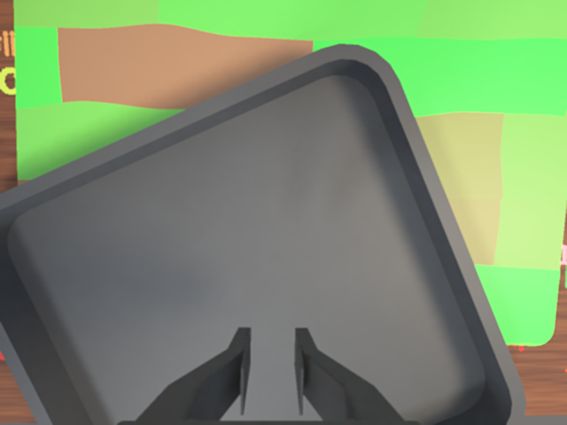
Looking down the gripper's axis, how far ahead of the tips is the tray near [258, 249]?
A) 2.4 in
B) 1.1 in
A
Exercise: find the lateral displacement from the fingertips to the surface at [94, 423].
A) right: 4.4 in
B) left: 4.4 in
B
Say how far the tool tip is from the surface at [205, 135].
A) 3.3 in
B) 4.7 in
B
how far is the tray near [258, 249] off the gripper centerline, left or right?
left: 0.4 in
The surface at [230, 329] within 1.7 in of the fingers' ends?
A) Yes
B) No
B
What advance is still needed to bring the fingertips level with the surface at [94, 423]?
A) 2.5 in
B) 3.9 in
A
